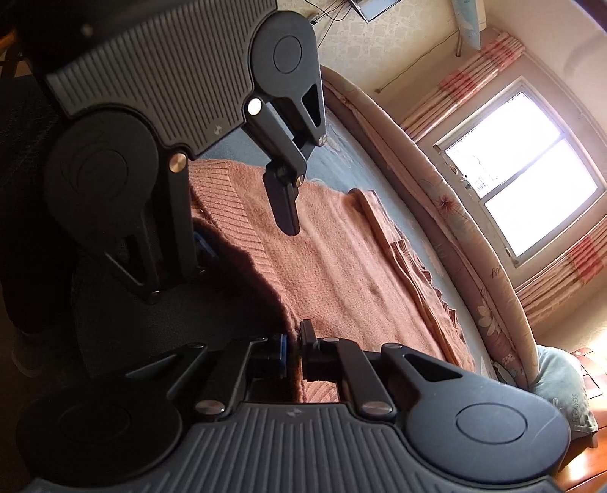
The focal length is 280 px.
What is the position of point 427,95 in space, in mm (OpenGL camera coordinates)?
(1301, 1599, -2182)

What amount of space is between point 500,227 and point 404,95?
1600 mm

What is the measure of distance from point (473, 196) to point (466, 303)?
1.792 meters

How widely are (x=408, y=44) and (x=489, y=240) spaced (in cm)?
193.5

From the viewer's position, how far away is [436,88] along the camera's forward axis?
6.927 feet

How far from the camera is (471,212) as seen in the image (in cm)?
222.3

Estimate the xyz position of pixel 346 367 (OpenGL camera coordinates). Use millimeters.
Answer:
(16, -33, -81)

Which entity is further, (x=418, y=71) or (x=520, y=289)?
(x=418, y=71)

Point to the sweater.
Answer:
[341, 258]

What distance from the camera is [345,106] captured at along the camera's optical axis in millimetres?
1172

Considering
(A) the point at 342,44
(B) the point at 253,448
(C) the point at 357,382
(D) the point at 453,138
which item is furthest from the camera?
(D) the point at 453,138

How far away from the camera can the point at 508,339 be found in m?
0.855

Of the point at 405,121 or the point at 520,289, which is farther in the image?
the point at 405,121

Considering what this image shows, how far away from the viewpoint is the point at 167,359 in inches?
3.16

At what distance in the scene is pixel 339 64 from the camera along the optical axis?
186.0 centimetres

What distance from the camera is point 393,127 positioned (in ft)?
3.570

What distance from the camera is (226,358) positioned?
8.5 centimetres

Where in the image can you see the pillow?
(561, 383)

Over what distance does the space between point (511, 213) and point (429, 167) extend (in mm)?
1799
